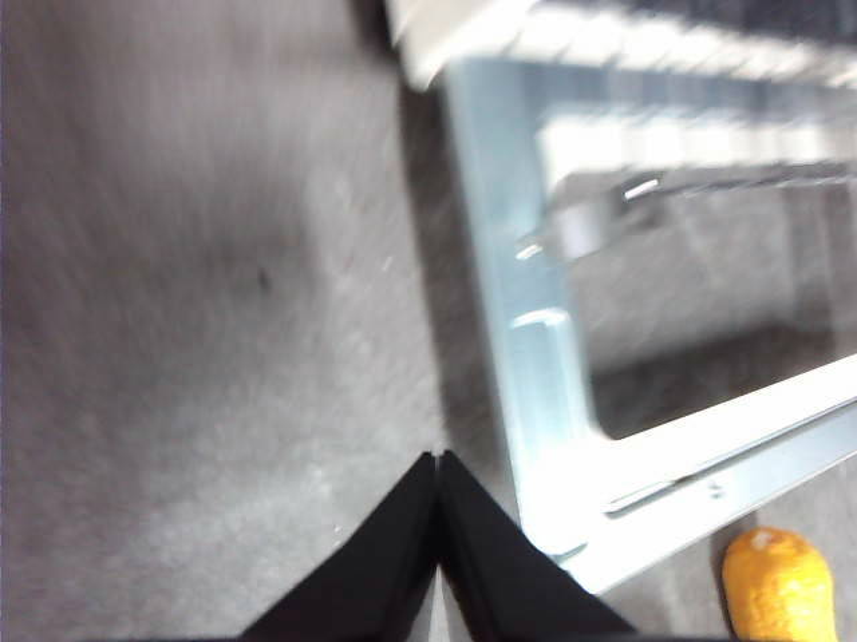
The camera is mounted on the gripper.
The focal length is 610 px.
### how far is the yellow corn cob in front of gripper along the direction its pointing
Answer in centimetres. Roughly is fine. Spell it out.
ten centimetres

### need to line up on the yellow corn cob, how much each way
Answer in centimetres. Roughly is fine. Spell it out.
right by fourteen centimetres; down by twelve centimetres

